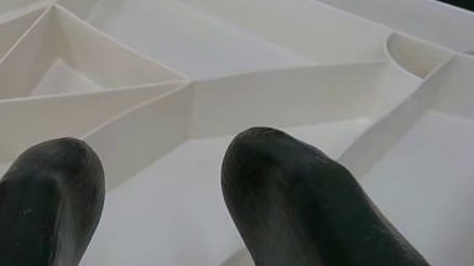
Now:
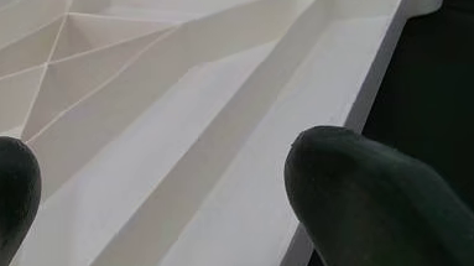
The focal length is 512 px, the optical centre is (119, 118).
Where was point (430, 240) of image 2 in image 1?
on the gripper
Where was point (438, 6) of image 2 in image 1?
out of view
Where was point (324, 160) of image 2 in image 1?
on the gripper
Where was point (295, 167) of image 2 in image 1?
on the gripper
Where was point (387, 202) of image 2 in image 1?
on the gripper
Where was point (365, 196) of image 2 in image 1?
on the gripper
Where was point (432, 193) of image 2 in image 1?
on the gripper
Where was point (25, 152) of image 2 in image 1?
on the gripper
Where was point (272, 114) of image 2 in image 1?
out of view
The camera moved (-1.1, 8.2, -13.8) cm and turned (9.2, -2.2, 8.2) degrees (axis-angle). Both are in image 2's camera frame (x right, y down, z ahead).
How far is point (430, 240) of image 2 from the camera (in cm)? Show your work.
Match in image 1: it moves with the camera, so can't triangulate
Depth by eye: about 6.3 cm
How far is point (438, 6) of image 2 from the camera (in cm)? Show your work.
Match in image 1: out of view, so can't triangulate
Depth by eye: about 39.0 cm
